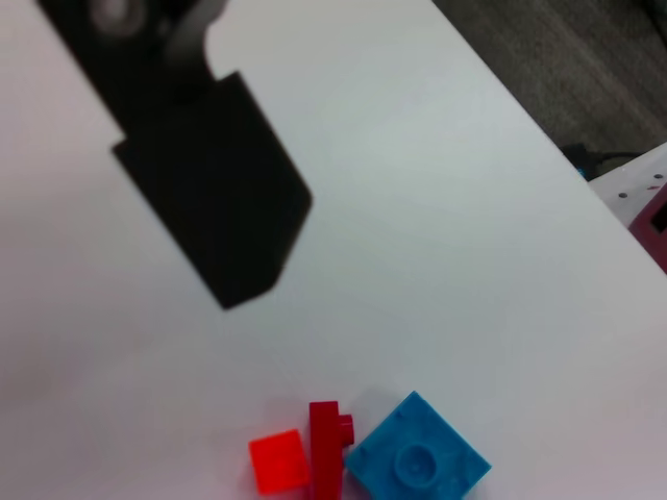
For this image, is the bright red block at (279, 463) less than 98 millimetres away from the camera? no
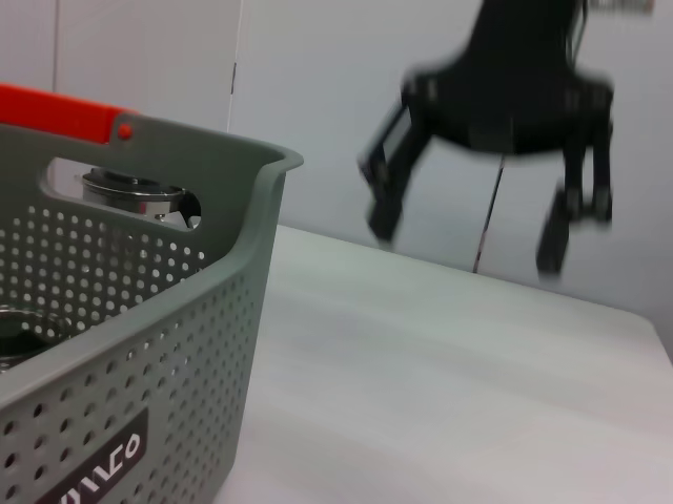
For this image, is the bin at (158, 315) less than 480 millimetres away from the camera? yes
